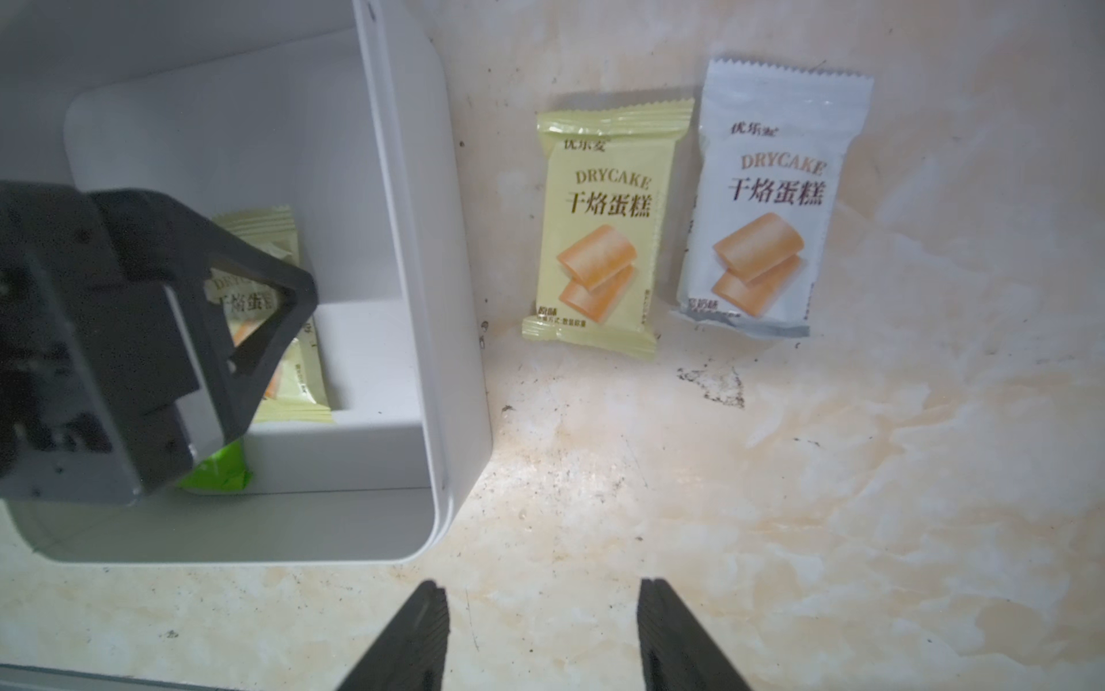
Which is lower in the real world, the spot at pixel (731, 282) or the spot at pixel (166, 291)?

The spot at pixel (731, 282)

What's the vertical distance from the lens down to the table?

16.5 cm

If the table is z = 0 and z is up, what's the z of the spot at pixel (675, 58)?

0.0 cm

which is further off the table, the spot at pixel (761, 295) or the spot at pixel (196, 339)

The spot at pixel (196, 339)

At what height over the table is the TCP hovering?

8.3 cm

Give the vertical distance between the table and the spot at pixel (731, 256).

1.5 cm

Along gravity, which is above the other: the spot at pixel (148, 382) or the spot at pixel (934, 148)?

The spot at pixel (148, 382)

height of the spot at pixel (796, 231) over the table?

1.5 cm

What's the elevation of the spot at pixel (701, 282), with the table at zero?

1.5 cm

